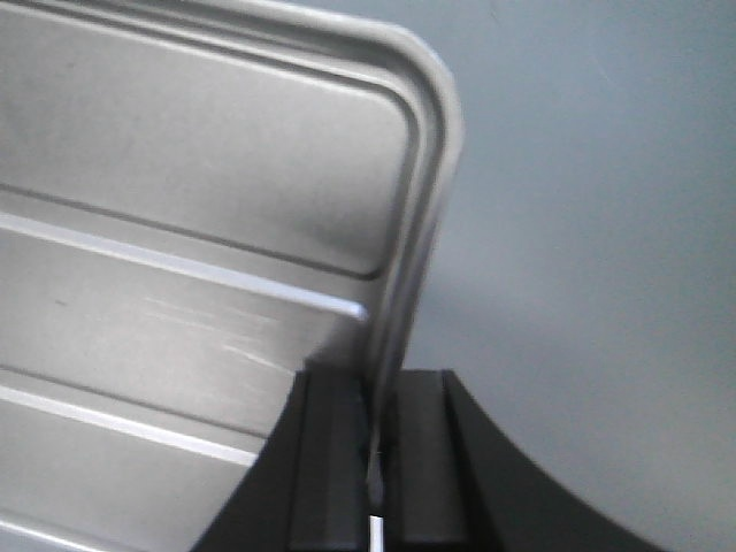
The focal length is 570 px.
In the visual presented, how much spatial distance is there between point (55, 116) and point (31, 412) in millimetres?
68

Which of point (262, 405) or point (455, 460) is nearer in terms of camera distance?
point (455, 460)

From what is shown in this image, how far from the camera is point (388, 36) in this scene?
0.309 feet

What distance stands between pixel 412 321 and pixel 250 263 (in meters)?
0.035

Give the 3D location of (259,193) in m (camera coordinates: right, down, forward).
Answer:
(-0.021, -0.012, 0.110)

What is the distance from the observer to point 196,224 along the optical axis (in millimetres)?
114

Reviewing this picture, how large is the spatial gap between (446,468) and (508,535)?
0.93 inches

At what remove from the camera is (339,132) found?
0.106 m

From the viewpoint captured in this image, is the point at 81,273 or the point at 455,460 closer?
the point at 455,460

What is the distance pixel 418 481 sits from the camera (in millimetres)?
83

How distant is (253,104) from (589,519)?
3.36 inches

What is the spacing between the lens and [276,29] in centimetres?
9.9

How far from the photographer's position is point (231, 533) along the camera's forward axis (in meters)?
0.067

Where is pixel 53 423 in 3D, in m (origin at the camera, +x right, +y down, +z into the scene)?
(-0.072, 0.039, 0.132)

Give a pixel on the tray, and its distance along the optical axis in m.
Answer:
(197, 206), 0.112 m

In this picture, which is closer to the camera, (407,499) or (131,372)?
(407,499)

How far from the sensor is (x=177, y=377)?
0.127 metres

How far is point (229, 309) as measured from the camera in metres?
0.118
